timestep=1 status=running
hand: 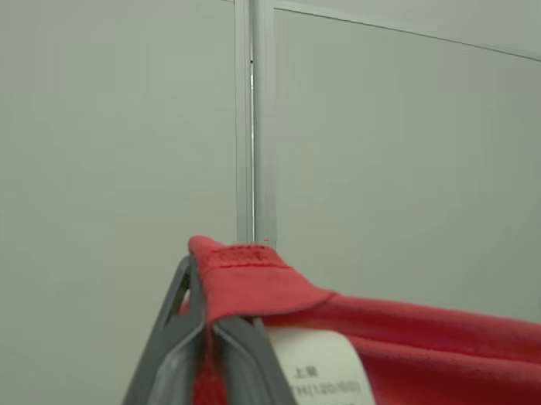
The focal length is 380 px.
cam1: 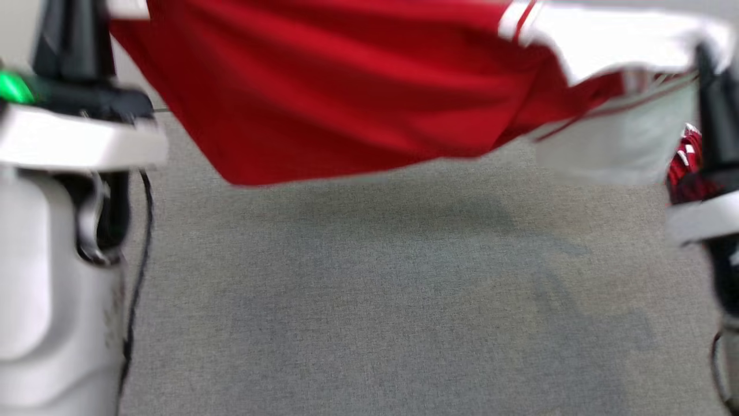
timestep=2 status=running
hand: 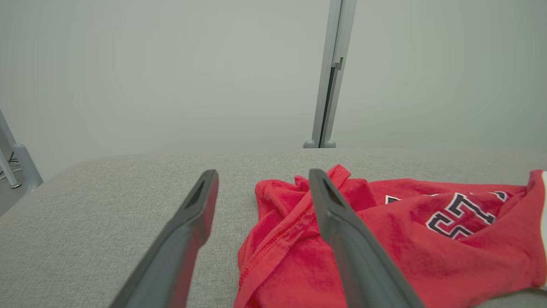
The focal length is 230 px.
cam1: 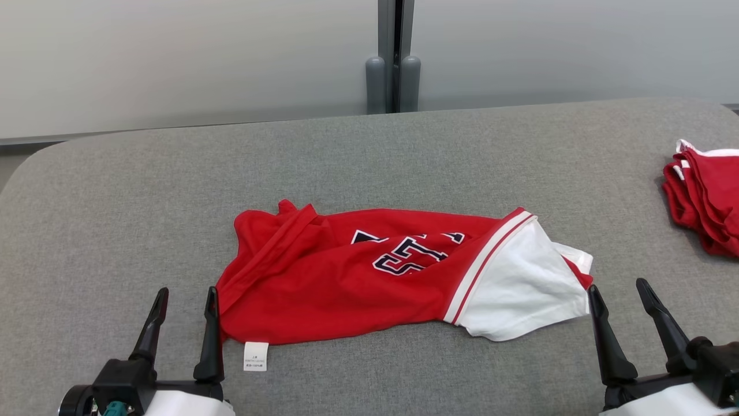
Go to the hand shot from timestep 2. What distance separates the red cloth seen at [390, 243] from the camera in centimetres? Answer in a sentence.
The red cloth seen at [390, 243] is at a depth of 20.2 cm.
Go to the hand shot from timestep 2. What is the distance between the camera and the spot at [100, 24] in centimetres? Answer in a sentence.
The range from the camera to the spot at [100, 24] is 57.6 cm.
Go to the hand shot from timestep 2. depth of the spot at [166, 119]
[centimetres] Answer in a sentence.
Looking through the camera, the spot at [166, 119] is about 70.8 cm away.
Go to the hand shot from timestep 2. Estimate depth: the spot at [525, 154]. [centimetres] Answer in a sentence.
The spot at [525, 154] is at a depth of 50.5 cm.
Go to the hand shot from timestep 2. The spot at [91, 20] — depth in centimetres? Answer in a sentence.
The spot at [91, 20] is at a depth of 56.9 cm.
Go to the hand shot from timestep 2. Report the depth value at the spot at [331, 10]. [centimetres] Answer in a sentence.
The spot at [331, 10] sits 62.0 cm from the camera.
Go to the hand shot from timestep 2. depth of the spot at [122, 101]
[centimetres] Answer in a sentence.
The estimated depth of the spot at [122, 101] from the camera is 67.0 cm.
